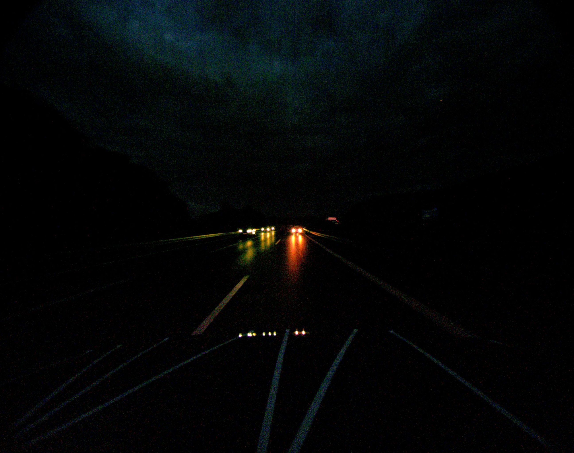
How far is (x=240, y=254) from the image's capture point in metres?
12.2

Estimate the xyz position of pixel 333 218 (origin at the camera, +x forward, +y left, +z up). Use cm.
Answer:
(6969, -1568, 351)

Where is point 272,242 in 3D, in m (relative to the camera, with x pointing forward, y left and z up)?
(20.41, 1.59, -1.40)

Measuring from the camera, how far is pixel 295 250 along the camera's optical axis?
1337 centimetres

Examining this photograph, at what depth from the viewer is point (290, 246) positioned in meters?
16.7

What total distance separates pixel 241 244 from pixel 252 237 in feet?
30.7

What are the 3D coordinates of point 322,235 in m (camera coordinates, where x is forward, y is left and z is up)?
(21.40, -3.63, -0.77)

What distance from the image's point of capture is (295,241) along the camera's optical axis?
20890 millimetres

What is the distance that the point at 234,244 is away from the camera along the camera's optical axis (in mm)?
18966

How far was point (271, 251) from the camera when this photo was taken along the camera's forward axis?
44.1 feet

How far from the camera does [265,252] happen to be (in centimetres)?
1304

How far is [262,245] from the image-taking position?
57.7 feet

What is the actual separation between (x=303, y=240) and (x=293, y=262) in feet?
44.5

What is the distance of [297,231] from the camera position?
42.3 m

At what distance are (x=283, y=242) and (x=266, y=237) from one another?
8.48 meters
